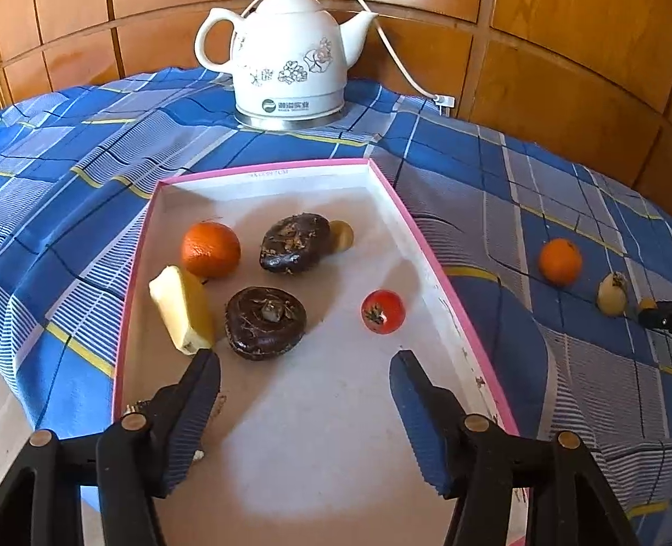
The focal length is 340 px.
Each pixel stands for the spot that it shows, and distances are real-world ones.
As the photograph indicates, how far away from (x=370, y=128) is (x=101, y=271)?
0.351 metres

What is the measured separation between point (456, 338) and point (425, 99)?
18.18 inches

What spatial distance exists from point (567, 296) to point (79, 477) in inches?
13.10

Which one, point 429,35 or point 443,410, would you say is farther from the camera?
point 429,35

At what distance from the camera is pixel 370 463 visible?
0.151 m

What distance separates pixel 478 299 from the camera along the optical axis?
21.2cm

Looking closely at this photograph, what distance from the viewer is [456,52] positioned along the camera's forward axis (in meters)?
0.427

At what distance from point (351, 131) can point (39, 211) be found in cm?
37.1

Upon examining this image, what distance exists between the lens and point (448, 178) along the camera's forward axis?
0.338 metres

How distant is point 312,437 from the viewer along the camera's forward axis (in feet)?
0.517

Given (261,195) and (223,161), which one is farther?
(223,161)

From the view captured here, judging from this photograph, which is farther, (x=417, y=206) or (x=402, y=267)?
(x=417, y=206)

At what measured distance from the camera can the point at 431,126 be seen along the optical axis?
42.8 cm

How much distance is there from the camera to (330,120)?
405 millimetres

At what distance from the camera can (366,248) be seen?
250mm

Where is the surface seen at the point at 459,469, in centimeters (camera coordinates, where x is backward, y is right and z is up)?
(-6.5, 2.9, -4.5)

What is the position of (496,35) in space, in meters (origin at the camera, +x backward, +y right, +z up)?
(-0.386, 0.261, 0.364)

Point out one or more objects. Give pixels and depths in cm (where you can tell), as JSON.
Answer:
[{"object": "pink-rimmed white tray", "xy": [422, 240], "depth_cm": 22.1}, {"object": "stub", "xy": [612, 293]}, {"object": "white kettle", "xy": [286, 65], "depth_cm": 32.6}, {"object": "red tomato", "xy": [383, 312], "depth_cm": 18.7}, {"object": "small tan fruit", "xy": [340, 234], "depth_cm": 23.0}, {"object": "yellow wedge", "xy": [181, 308], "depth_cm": 16.3}]
